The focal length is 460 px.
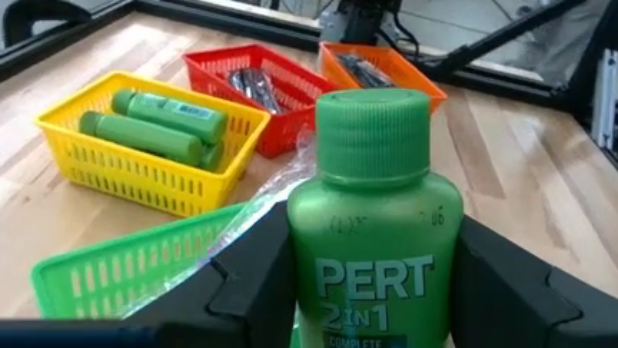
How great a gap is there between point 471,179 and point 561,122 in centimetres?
29.3

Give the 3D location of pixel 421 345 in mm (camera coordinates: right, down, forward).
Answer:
(21, 33, 89)

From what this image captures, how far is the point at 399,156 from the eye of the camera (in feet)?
0.28

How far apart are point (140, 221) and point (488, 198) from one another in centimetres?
33.3

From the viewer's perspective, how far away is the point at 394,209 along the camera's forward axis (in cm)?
8.5

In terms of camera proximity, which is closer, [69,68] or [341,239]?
[341,239]

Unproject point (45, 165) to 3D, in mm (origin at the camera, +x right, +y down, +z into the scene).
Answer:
(-218, -7, 388)

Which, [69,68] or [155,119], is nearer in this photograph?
[155,119]

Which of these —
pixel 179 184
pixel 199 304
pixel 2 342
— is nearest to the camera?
pixel 2 342

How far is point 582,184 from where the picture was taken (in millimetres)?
537

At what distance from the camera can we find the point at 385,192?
87mm

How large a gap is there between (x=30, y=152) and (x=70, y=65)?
0.609 feet

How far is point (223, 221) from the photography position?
0.957 feet

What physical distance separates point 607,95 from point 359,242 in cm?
72.2

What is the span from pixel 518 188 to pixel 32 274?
1.489 ft

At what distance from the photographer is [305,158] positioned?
0.31m

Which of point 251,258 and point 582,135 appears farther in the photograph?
point 582,135

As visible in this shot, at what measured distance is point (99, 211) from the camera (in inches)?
13.99

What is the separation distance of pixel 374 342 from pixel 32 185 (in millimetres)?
359

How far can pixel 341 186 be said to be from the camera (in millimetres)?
89

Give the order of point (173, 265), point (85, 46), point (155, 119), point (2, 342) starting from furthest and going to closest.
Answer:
point (85, 46), point (155, 119), point (173, 265), point (2, 342)

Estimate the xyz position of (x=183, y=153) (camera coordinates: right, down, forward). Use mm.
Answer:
(-97, -16, 363)

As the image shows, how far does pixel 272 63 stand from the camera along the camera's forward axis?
54.8 cm
